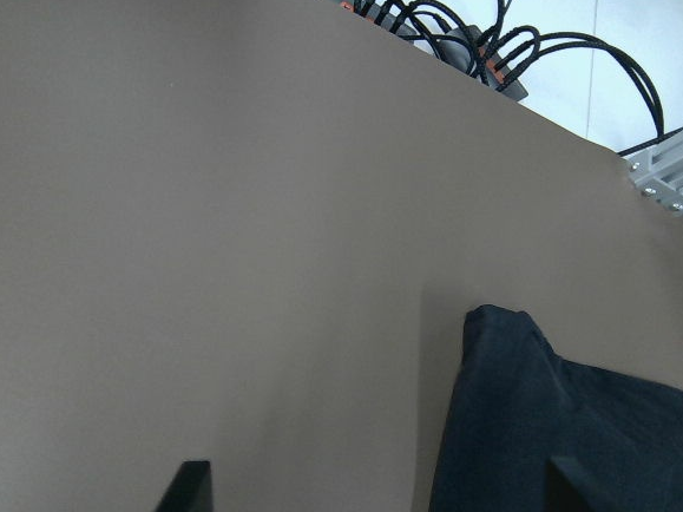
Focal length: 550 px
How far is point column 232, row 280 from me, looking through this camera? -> around 0.318 m
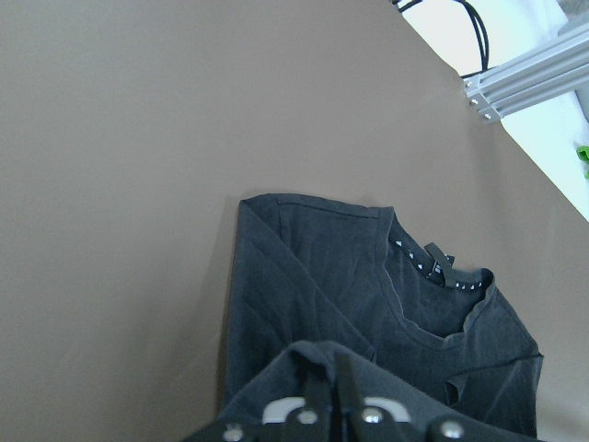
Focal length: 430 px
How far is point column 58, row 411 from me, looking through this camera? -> around 0.232 m
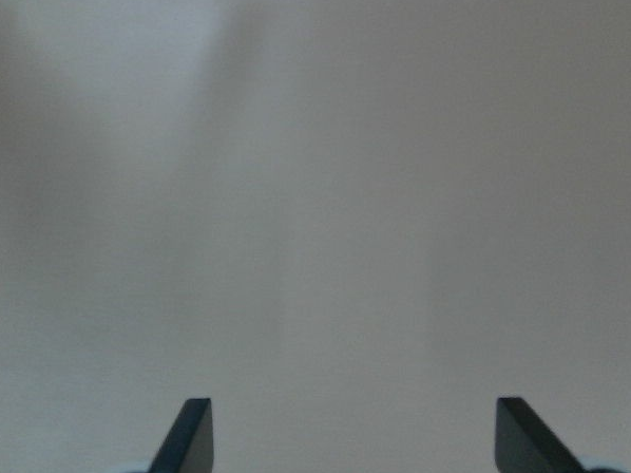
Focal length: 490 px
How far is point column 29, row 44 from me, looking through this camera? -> around 0.358 m
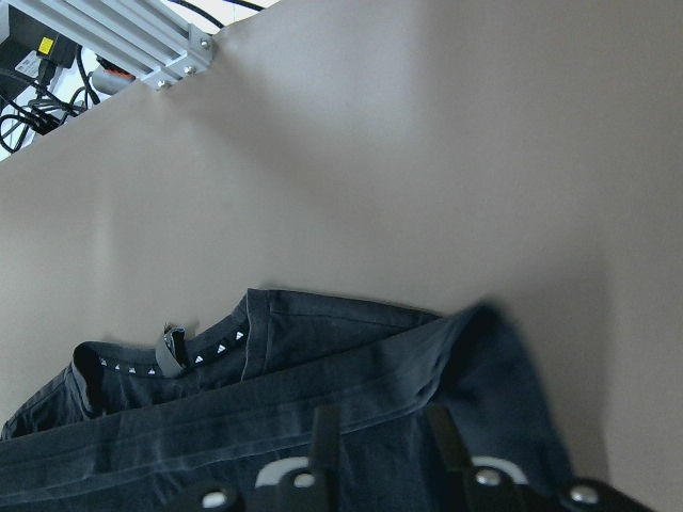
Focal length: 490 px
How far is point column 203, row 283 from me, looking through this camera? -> around 0.400 m
